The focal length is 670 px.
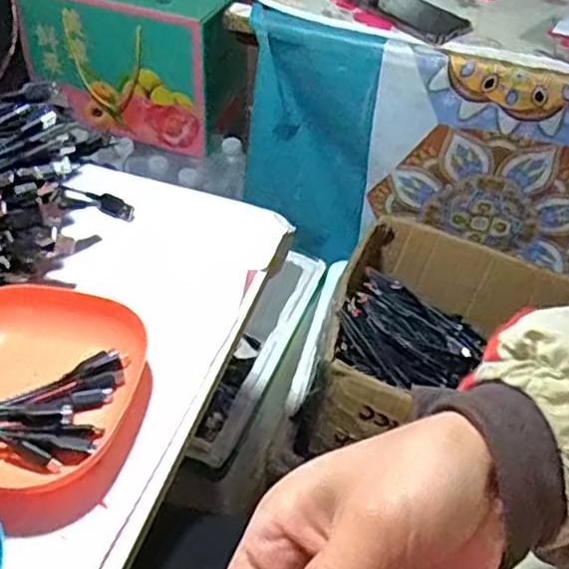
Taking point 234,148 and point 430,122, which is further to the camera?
point 234,148

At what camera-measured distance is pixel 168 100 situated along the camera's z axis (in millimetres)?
1017

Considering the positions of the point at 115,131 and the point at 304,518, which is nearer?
the point at 304,518

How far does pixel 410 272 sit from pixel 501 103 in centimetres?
24.1

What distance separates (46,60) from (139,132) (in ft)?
0.584

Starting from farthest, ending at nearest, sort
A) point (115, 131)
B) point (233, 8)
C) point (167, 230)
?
1. point (115, 131)
2. point (233, 8)
3. point (167, 230)

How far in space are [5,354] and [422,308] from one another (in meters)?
0.477

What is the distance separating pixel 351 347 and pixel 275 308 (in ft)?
1.104

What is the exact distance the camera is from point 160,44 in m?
0.955

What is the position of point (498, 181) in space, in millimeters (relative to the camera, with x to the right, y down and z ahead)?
(267, -128, 825)

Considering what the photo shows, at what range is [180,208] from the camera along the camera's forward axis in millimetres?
566

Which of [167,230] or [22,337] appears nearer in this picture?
[22,337]

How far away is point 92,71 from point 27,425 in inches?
29.83

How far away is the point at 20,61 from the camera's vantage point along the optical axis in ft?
3.413

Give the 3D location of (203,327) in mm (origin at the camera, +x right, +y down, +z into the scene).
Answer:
(-57, 30, 480)

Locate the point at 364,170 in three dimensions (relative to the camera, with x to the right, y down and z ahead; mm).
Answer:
(106, -151, 883)

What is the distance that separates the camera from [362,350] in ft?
2.280

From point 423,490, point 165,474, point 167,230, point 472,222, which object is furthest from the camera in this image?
point 472,222

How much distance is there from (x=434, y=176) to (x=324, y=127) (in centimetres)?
15.5

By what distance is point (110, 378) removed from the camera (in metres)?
0.437

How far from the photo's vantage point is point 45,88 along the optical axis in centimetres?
56.6

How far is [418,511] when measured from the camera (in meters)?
0.228

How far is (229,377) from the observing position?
1.031m
